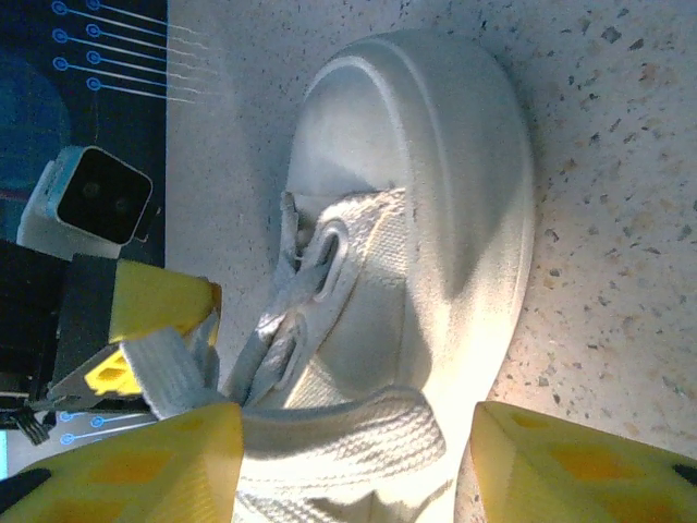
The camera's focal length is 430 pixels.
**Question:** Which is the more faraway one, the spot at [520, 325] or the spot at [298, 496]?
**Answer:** That's the spot at [520, 325].

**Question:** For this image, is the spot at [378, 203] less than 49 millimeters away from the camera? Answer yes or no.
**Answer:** No.

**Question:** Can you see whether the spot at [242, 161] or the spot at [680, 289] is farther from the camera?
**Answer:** The spot at [242, 161] lies farther out.

